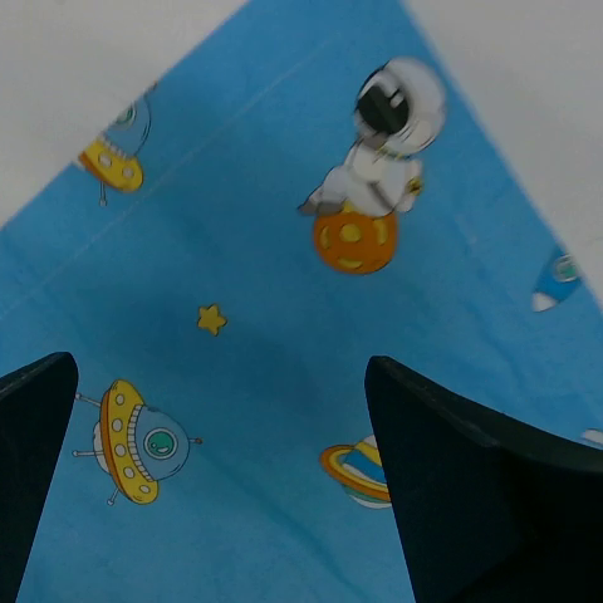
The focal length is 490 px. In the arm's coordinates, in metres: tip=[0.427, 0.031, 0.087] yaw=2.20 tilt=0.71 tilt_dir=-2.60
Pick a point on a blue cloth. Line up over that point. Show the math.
Blue cloth: pixel (256, 518)
Where the gripper would land: (216, 324)
Offset right in the picture ≈ 0.019 m
Offset up in the picture ≈ -0.096 m
Picture right, in the arm's axes = (cos(yaw), sin(yaw)) = (cos(2.20), sin(2.20)) = (-0.589, 0.808)
Picture up, in the arm's axes = (-sin(yaw), cos(yaw)) = (-0.808, -0.589)
Move = offset right * picture right + offset up * picture up = 0.019 * (-0.589, 0.808) + (-0.096) * (-0.808, -0.589) = (0.066, 0.072) m
Goal = tip + move = (0.427, 0.031) + (0.066, 0.072) = (0.493, 0.103) m
Length of the move = sqrt(0.066^2 + 0.072^2) = 0.098 m
Lined up before moving (within 0.02 m)? 0.098 >= 0.02, so no
